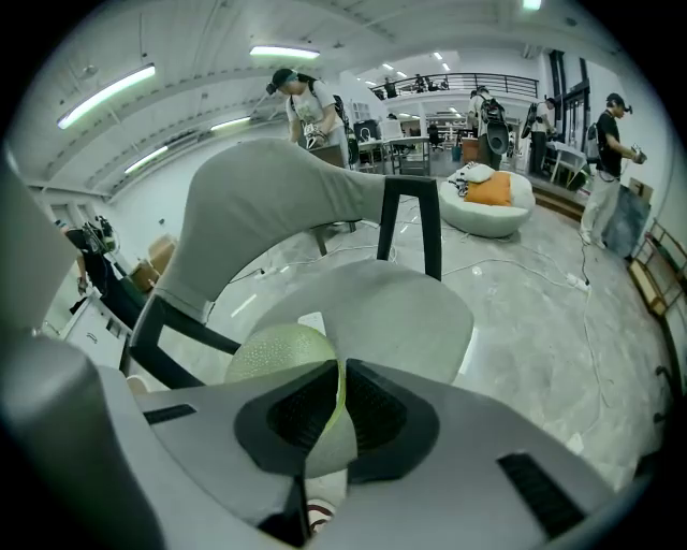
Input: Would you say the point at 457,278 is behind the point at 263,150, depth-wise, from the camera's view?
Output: Yes
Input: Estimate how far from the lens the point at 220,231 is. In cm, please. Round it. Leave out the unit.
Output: 31
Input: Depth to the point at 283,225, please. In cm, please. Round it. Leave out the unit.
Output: 40
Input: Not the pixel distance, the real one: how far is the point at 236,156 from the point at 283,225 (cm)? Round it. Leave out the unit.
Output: 21
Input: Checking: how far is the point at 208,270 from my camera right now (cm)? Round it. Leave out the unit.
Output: 29
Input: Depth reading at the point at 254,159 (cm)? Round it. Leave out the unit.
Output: 31
